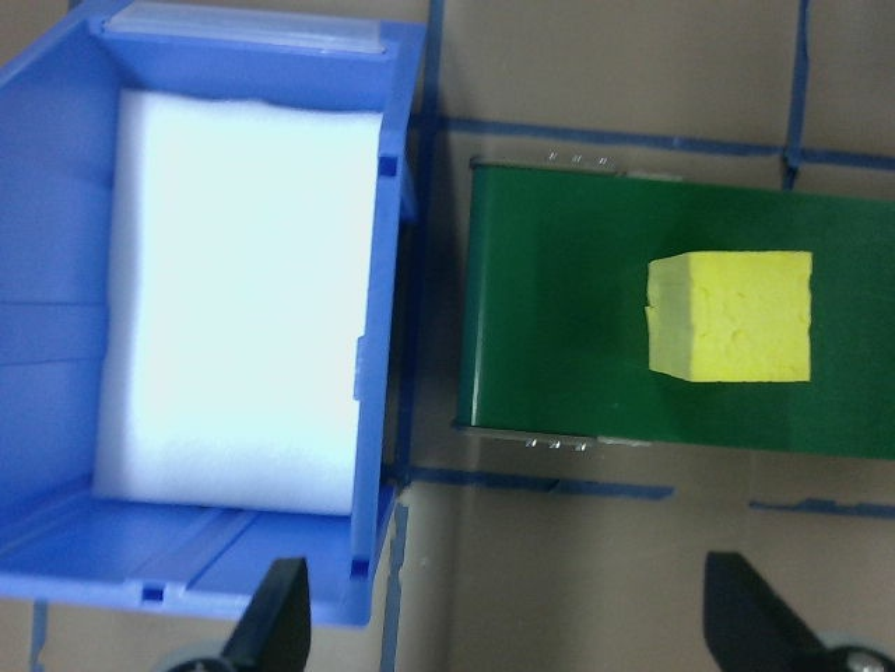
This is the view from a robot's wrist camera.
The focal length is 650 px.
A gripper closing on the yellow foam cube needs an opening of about 3.3 inches.
